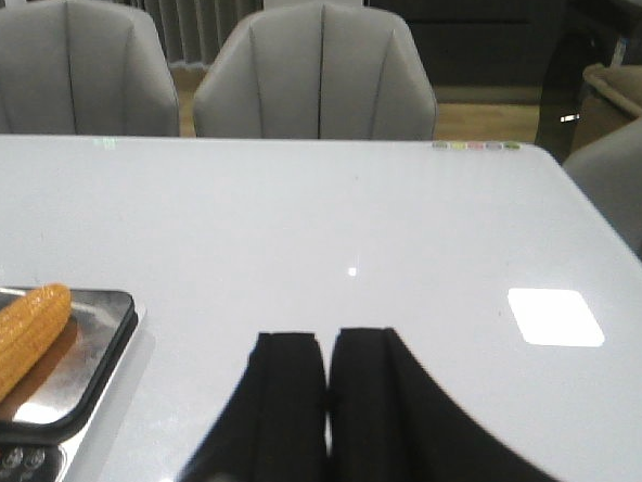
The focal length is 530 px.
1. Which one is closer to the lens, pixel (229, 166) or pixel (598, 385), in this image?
pixel (598, 385)
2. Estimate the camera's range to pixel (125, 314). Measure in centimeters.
44.5
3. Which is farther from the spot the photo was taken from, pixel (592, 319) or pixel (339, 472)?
pixel (592, 319)
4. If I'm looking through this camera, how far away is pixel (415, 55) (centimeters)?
105.2
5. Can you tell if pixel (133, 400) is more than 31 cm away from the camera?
Yep.
